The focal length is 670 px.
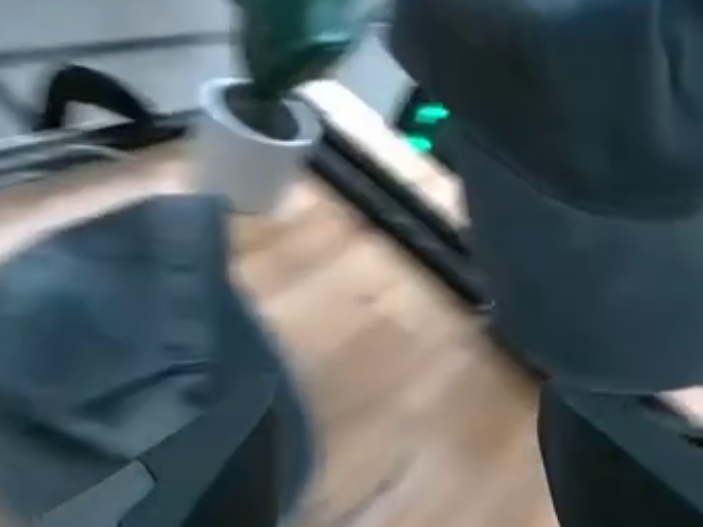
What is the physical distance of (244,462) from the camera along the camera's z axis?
7.8 centimetres

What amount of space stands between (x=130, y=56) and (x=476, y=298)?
2.310 meters

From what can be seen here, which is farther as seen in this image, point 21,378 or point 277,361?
point 277,361

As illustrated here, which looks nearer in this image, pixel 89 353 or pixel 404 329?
pixel 89 353

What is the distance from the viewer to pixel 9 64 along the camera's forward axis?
2206mm

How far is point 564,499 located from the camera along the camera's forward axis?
9.4 centimetres

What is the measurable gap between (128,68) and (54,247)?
2.337 meters

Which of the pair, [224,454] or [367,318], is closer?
[224,454]

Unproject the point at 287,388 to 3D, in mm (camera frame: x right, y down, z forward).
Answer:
(-35, 69, 363)

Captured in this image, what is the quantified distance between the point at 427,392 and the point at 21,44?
91.07 inches

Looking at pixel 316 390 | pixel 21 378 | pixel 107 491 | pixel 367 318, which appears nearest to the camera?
pixel 107 491

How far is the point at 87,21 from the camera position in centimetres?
263.6

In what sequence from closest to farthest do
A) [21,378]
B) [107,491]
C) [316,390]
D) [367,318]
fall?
[107,491]
[21,378]
[316,390]
[367,318]

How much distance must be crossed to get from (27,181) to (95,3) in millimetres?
2600

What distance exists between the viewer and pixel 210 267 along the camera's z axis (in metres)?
0.355

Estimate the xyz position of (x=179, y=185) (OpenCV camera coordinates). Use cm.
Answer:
(-14.9, -6.7, 58.3)

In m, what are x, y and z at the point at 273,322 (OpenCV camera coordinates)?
(-0.060, 0.047, 0.518)

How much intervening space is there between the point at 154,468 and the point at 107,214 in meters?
0.355

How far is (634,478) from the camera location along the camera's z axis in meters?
0.075

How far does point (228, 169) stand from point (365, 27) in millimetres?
160

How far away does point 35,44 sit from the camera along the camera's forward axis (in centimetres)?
236.5

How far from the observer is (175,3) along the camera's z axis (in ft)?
10.184

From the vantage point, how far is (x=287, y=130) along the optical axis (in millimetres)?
587
